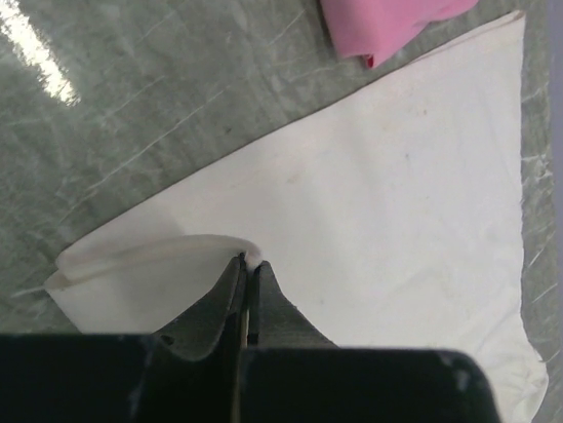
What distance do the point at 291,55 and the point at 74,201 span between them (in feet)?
0.458

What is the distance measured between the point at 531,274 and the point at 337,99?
381 millimetres

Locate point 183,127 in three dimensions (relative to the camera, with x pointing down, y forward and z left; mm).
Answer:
(-43, 204, 50)

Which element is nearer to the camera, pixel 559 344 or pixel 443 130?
pixel 443 130

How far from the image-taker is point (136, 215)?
20.0cm

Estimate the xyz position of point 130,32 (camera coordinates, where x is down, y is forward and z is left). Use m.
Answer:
(-0.081, 0.180, 0.068)

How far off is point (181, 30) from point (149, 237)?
10.3 cm

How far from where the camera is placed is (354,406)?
3.0 centimetres

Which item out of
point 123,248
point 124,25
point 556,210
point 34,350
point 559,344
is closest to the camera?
point 34,350

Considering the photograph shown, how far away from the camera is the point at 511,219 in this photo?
422mm

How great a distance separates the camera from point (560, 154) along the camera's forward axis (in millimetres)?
435

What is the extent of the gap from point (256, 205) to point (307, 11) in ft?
0.373

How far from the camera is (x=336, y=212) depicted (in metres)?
0.279

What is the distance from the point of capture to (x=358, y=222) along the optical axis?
29.3 cm

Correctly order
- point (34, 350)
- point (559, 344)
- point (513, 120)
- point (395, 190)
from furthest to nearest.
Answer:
point (559, 344) → point (513, 120) → point (395, 190) → point (34, 350)

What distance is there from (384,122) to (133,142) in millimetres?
172

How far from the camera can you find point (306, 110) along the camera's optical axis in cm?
24.4

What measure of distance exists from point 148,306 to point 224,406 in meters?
0.156

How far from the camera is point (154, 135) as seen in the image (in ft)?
0.645

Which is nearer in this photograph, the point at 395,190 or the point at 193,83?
the point at 193,83

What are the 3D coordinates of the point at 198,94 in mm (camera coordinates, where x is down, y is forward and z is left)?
(-59, 204, 42)

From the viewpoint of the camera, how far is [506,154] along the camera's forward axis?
38.4 centimetres

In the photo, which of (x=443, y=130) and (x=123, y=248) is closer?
(x=123, y=248)
